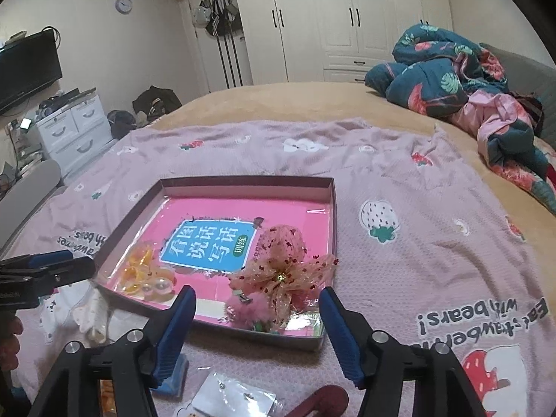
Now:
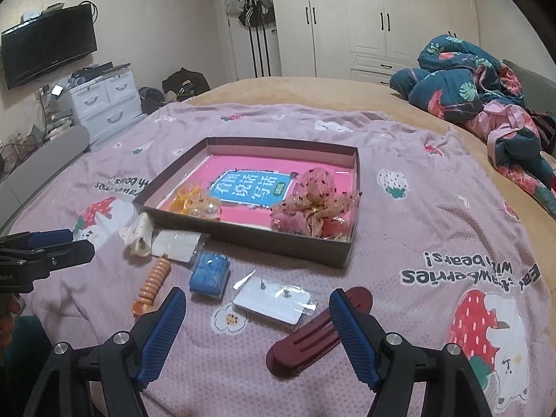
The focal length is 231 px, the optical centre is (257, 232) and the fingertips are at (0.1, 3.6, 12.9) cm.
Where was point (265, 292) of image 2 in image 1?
[225, 393]
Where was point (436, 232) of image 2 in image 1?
[432, 281]
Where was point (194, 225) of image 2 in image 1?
[143, 309]
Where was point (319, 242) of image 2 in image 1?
[283, 338]
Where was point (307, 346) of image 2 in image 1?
out of view
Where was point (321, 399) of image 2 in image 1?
out of view
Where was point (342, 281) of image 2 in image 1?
[314, 373]
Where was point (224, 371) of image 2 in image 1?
out of view
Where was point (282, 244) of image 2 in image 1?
[240, 335]
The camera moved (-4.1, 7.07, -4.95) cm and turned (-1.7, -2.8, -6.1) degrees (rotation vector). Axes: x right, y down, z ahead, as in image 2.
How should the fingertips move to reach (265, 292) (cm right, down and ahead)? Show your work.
Same point in image 1: (225, 393)
Lens distortion: too large to triangulate
Depth ~ 21.2 cm
Right of the camera = (x - centre x) * depth / focal length = (265 - 257) * 21.2 / 231 = 0.7 cm
Down from the camera = (y - centre y) * depth / focal length = (292 - 232) * 21.2 / 231 = 5.5 cm
Offset = (right, down, depth) - fingertips = (0.7, 5.5, 21.2) - (0.1, 3.6, 12.9) = (0.6, 1.9, 8.3) cm
Would the fingertips close on that exact spot? no
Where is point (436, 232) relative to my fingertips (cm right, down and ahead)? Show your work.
Same point in image 1: (432, 281)
Lens distortion: too large to triangulate
Depth ~ 23.9 cm
Right of the camera ~ 23.8 cm
Down from the camera ~ -0.1 cm
Offset = (right, down, depth) - fingertips = (23.8, -0.1, 23.9) - (0.1, 3.6, 12.9) = (23.7, -3.7, 11.0) cm
Would the fingertips close on that exact spot? no
